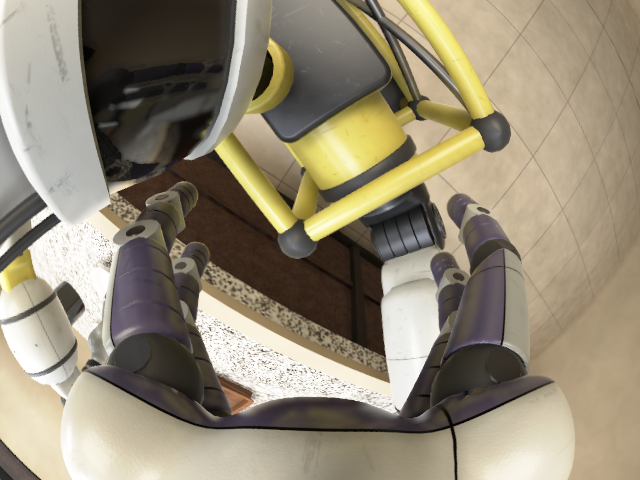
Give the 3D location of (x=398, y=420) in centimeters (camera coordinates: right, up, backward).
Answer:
(1.6, -3.6, -3.8)

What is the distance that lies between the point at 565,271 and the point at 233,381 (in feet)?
9.14

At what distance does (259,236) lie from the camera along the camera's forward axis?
104.5 cm

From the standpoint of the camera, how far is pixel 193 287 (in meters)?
0.16

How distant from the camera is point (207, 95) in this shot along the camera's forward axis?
0.08 meters

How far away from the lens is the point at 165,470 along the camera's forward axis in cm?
2.4

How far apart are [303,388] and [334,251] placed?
2.561 feet

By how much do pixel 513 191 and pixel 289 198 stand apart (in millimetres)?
1503

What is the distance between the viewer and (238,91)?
9.0 cm

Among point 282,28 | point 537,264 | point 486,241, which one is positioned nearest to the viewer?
point 486,241

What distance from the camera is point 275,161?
1.36 meters

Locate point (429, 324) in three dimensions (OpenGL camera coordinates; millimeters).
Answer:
(158, -122, -316)

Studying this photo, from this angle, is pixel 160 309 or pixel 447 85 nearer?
pixel 160 309

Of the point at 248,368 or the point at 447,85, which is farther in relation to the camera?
the point at 248,368

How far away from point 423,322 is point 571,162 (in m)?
2.04

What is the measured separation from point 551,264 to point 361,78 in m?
2.39

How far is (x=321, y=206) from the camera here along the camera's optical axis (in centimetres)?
147.0

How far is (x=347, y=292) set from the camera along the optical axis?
1.13 meters

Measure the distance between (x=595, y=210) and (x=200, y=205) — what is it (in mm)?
3017

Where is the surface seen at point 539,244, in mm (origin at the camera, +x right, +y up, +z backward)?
(1767, -36, -1422)

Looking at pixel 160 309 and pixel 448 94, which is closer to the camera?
pixel 160 309

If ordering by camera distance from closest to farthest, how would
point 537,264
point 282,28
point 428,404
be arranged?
point 428,404
point 282,28
point 537,264

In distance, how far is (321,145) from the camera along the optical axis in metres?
0.32
